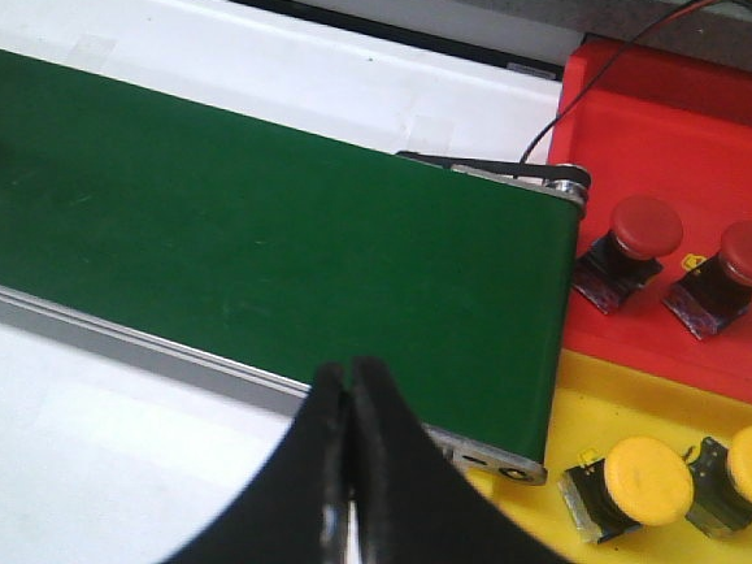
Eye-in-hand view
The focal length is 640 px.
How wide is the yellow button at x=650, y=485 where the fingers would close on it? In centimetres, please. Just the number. 3.7
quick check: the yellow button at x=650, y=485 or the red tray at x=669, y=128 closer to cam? yellow button
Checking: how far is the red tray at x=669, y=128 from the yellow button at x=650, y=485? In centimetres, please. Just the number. 29.5
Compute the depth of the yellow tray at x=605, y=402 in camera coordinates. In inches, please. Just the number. 14.6
